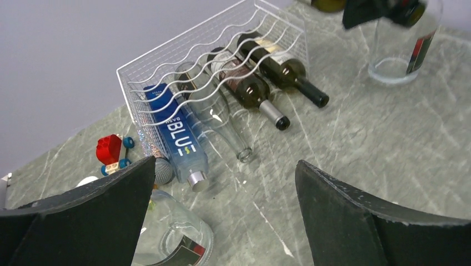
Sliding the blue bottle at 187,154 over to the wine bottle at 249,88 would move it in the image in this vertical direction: up.
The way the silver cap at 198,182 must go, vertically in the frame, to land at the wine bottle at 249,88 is up.
